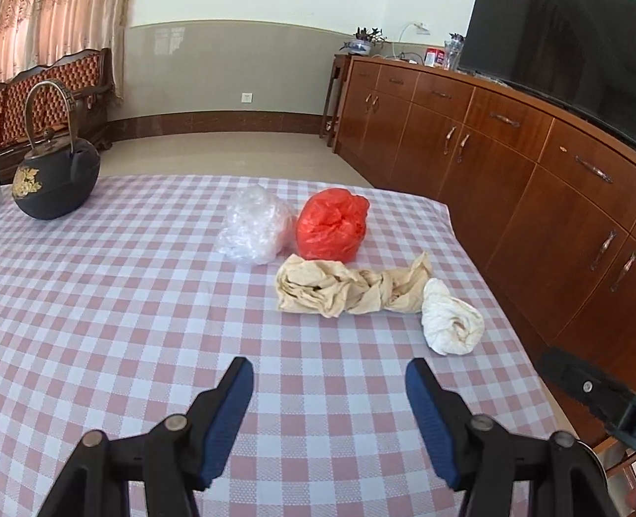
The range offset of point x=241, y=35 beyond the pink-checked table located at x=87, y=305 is one hundred sixty-five centimetres.
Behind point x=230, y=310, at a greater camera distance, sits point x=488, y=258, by seventy-six centimetres.
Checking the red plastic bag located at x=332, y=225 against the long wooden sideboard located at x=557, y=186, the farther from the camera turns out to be the long wooden sideboard.
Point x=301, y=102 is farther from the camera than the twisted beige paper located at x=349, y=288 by two hundred sixteen centimetres.
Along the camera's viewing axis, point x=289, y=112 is two hundred thirty-nine centimetres out.
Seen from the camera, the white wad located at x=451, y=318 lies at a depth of twenty-one centimetres.
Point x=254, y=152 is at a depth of one hundred ninety-seven centimetres.
